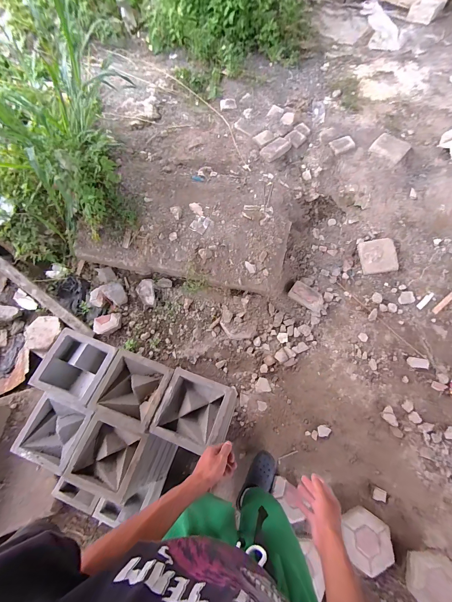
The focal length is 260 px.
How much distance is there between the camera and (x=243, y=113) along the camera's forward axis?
1.825m

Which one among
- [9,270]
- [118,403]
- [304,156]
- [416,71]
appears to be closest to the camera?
[118,403]

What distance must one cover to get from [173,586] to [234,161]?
1891mm

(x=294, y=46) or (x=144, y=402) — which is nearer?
(x=144, y=402)

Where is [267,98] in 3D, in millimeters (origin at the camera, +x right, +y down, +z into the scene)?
(295, -1423, 1861)

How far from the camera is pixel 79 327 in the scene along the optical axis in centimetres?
147.2

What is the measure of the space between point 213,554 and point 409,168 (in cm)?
205.6

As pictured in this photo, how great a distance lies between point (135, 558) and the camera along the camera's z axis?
253mm

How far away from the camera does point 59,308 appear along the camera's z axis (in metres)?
1.477

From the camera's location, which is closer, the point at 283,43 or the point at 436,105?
the point at 436,105

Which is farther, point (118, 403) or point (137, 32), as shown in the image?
point (137, 32)

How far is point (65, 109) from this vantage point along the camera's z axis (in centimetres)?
130.7

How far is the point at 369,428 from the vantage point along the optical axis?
131.4cm

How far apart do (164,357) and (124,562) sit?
1.284 metres

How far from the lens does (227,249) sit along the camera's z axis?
4.721 feet

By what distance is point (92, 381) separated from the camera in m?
0.808

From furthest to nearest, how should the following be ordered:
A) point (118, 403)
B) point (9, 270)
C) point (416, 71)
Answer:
point (416, 71)
point (9, 270)
point (118, 403)

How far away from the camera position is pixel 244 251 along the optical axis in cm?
146.2

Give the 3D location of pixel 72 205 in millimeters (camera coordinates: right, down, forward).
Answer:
(-766, -474, 1318)

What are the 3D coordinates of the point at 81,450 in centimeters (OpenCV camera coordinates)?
(-44.1, 45.8, 81.0)

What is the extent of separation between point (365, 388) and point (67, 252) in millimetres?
1798

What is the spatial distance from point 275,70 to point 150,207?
59.38 inches

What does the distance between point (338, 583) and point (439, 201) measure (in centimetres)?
186.7
